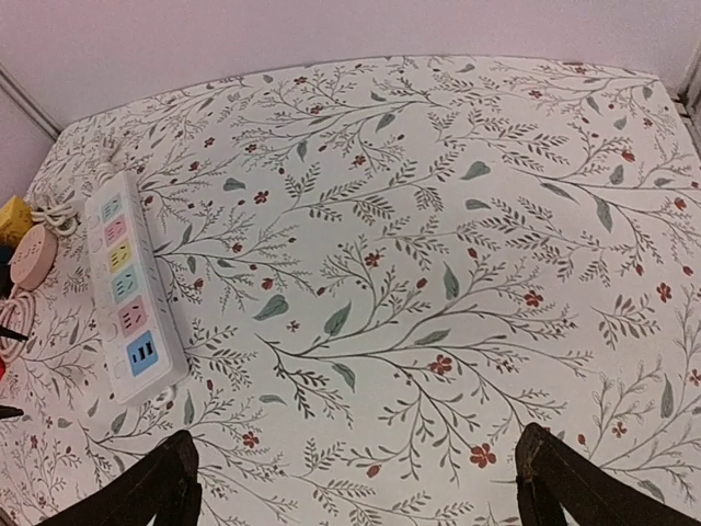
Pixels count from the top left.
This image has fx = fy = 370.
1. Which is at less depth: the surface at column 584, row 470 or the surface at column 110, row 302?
The surface at column 584, row 470.
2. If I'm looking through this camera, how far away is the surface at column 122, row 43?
Approximately 446 mm.
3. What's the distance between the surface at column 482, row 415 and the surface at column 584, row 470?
Approximately 196 mm.
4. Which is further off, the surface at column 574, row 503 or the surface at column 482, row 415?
The surface at column 482, row 415.
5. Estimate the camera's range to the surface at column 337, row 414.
Approximately 267 mm.
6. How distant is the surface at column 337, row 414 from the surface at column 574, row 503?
Approximately 224 mm.
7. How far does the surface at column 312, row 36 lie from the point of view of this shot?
Approximately 431 mm.
